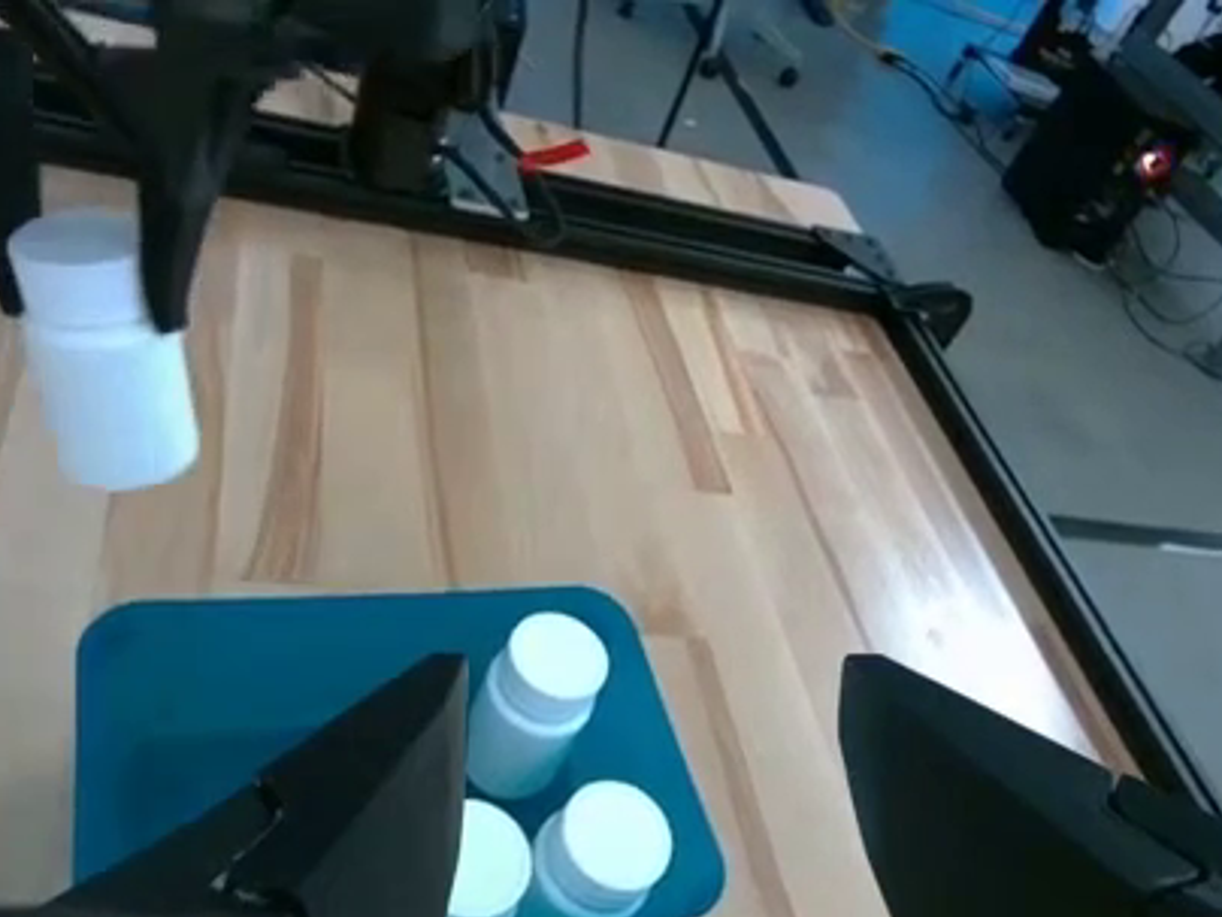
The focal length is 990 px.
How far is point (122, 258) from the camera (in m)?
0.251
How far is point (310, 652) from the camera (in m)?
0.341
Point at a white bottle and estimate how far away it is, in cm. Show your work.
Pixel: (545, 676)
Endpoints: (485, 683), (579, 731)
Apparent size = sqrt((579 - 485)^2 + (731 - 683)^2) = 106 px
True size ≈ 3.7 cm
Depth = focal length * true size / apparent size = 990 * 3.7 / 106 = 34.6 cm
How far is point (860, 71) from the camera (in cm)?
400.7
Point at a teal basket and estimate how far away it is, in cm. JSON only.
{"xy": [216, 679], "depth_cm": 33.6}
